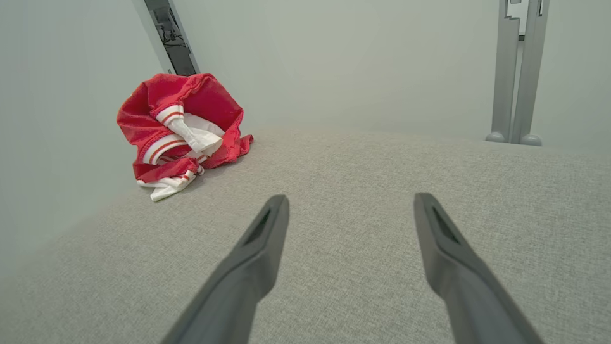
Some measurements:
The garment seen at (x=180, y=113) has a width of 155 millimetres.
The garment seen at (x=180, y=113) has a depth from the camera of 407 millimetres.
